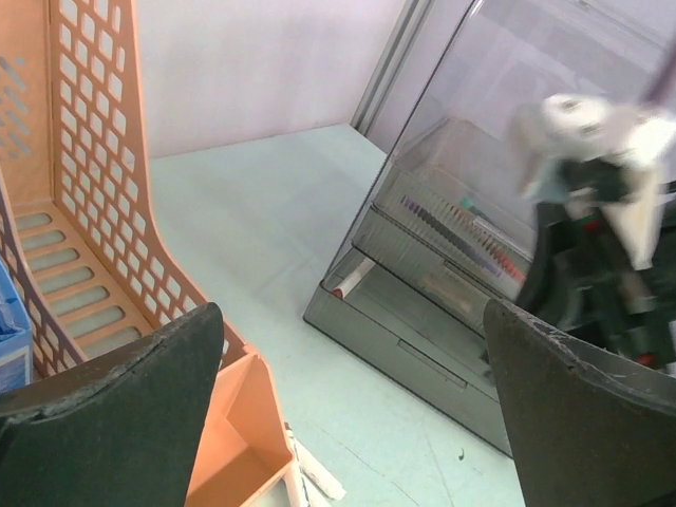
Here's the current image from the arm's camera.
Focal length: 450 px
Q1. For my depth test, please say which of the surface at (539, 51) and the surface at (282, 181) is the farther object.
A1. the surface at (282, 181)

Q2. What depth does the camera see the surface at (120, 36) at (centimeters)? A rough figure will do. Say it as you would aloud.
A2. twenty-seven centimetres

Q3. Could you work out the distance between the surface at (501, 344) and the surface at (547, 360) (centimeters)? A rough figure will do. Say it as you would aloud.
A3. three centimetres

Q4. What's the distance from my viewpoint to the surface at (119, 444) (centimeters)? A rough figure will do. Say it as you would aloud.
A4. nine centimetres

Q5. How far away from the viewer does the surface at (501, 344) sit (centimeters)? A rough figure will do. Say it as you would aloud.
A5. thirteen centimetres

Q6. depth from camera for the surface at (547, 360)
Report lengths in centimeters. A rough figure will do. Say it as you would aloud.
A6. ten centimetres

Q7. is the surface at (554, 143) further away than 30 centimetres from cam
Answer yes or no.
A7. no

